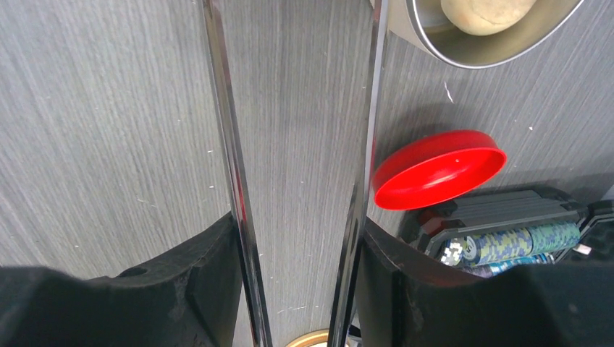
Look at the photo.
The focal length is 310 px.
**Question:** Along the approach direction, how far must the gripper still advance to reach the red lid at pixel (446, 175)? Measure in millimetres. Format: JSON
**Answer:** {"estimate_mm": 117}

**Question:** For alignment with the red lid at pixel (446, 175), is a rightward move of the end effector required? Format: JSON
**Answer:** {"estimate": true}

